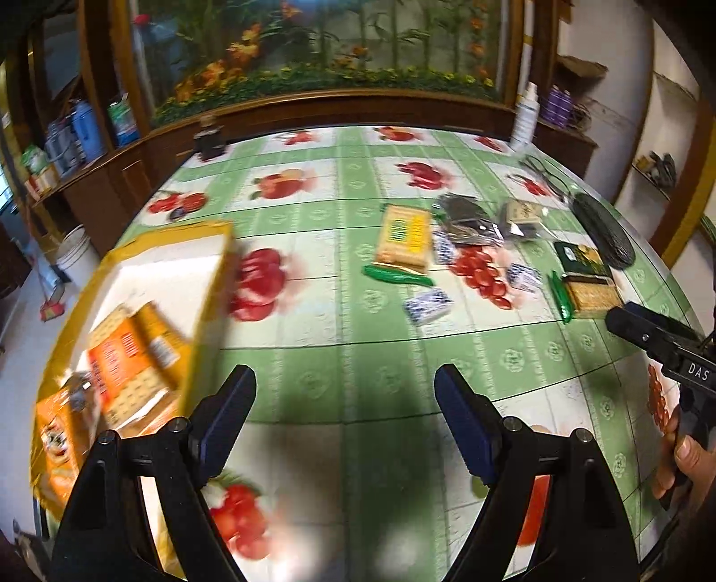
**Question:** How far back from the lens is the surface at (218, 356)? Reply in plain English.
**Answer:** The surface at (218, 356) lies at roughly 0.193m from the camera.

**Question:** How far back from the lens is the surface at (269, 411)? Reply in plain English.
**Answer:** The surface at (269, 411) lies at roughly 0.170m from the camera.

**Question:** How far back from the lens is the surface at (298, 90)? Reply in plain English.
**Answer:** The surface at (298, 90) lies at roughly 0.951m from the camera.

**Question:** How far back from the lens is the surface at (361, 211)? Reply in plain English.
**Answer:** The surface at (361, 211) lies at roughly 0.307m from the camera.

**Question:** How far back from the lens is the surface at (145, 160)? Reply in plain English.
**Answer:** The surface at (145, 160) lies at roughly 0.981m from the camera.

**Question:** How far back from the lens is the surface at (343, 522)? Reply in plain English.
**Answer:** The surface at (343, 522) lies at roughly 0.122m from the camera.

